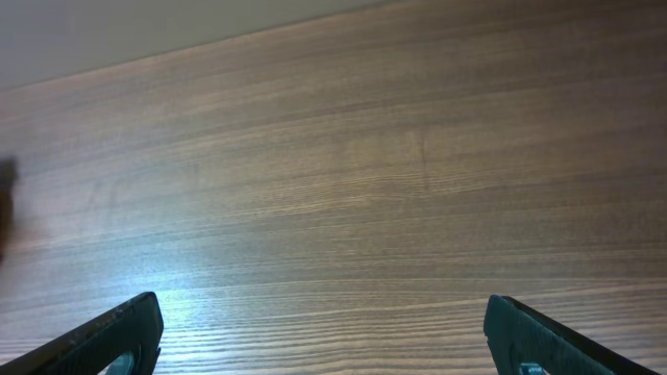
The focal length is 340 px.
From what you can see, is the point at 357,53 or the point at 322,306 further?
the point at 357,53

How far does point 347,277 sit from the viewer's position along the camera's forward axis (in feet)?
1.20

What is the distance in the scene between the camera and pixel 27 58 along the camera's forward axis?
2.077 feet

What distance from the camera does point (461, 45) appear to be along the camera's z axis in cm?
50.2

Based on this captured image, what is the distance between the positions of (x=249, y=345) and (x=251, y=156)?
242mm

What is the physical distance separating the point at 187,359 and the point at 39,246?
299mm

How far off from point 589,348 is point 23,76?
0.93 meters

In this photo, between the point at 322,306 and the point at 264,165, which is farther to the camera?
the point at 264,165

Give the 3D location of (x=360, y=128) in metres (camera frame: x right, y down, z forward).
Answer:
(0.040, -0.079, 0.461)

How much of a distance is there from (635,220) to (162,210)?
0.55 metres

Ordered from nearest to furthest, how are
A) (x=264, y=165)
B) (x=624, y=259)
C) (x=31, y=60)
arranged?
(x=624, y=259) → (x=264, y=165) → (x=31, y=60)

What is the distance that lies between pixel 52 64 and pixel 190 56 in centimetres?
27.9

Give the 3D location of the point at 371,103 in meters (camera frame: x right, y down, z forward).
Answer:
(0.058, -0.117, 0.479)

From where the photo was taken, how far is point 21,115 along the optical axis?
63.5cm

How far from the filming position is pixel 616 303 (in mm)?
306

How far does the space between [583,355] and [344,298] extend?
30.8 cm

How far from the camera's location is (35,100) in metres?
0.65

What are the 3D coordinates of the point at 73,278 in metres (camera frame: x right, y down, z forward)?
(-0.331, 0.119, 0.432)

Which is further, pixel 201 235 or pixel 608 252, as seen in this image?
pixel 201 235

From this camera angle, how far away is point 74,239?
1.523ft

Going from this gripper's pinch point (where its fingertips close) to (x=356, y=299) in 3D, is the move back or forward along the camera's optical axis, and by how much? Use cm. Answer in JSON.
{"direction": "forward", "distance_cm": 25.7}

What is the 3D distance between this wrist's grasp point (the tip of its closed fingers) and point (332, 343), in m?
0.27

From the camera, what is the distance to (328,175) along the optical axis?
0.43 metres

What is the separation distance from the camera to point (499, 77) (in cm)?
45.8

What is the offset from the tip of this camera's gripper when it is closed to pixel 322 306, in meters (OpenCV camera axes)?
(-0.008, 0.092, 0.260)

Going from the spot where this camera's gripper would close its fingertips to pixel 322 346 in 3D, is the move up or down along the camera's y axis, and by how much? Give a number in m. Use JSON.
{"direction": "down", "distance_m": 0.125}

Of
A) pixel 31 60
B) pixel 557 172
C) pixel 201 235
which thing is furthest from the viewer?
pixel 31 60
